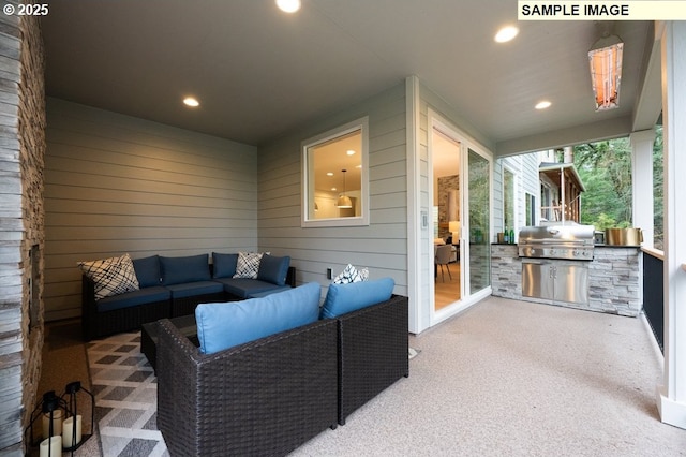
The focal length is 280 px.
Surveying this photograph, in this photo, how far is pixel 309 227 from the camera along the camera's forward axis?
4.31 meters

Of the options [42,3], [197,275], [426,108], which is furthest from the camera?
[197,275]

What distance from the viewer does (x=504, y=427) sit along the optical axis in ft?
5.25

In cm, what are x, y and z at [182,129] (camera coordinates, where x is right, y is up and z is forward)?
(-257, 159, 446)

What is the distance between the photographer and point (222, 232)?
492 centimetres

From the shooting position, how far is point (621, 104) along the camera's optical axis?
3611 millimetres

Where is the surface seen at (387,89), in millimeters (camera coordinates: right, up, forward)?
(524, 1634, 3273)

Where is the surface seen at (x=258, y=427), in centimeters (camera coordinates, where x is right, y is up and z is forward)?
(-38, -90, 126)

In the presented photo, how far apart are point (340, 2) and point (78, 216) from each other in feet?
13.3

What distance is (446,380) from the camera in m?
2.11

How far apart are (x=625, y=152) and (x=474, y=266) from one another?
8.07 metres

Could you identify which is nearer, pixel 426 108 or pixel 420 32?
pixel 420 32

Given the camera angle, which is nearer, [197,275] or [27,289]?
[27,289]

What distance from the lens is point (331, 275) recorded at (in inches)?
156

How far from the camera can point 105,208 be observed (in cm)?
379

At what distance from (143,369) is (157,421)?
0.84m

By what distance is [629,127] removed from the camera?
12.7 ft

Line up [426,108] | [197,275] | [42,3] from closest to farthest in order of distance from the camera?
[42,3]
[426,108]
[197,275]

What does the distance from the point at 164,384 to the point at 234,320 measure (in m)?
0.63

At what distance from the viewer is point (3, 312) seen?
4.26 ft

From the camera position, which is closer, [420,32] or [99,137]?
[420,32]

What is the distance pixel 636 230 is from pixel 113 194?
279 inches

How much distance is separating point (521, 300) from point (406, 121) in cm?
347
